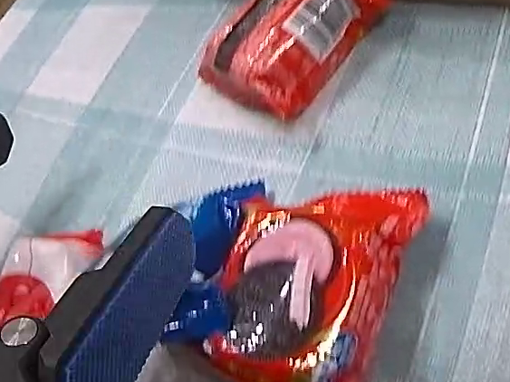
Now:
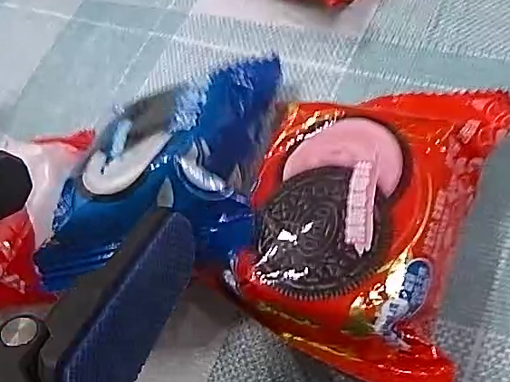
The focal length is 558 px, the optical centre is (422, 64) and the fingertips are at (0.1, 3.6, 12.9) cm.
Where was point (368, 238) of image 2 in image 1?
[306, 316]
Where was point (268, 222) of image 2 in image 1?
[234, 301]
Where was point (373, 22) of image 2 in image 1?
[323, 128]
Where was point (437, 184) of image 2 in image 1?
[360, 272]
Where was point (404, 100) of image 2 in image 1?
[341, 200]
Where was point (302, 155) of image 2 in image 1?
[257, 252]
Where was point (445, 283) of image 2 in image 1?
[371, 349]
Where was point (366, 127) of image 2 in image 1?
[306, 227]
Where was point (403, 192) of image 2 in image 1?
[333, 279]
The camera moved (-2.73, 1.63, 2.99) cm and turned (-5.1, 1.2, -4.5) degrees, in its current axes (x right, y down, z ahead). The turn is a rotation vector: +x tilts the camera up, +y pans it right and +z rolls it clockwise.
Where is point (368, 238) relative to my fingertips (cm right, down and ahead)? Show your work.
Match in image 1: (306, 316)
Lens distortion: too large to triangulate
Estimated depth ≈ 11.0 cm
Right of the camera ≈ -1.1 cm
Down from the camera ≈ 3.6 cm
Offset = (right, down, depth) - fingertips = (-1.1, 3.6, 11.0) - (0.1, 3.6, 12.9) = (-1.2, 0.0, -1.9) cm
Between the fingers? yes
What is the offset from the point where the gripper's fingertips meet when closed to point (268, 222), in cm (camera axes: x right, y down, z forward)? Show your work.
Match in image 1: (234, 301)
Lens distortion: too large to triangulate
Estimated depth ≈ 11.3 cm
Right of the camera ≈ -3.3 cm
Down from the camera ≈ 3.4 cm
Offset = (right, down, depth) - fingertips = (-3.3, 3.4, 11.3) - (0.1, 3.6, 12.9) = (-3.4, -0.2, -1.6) cm
Between the fingers? maybe
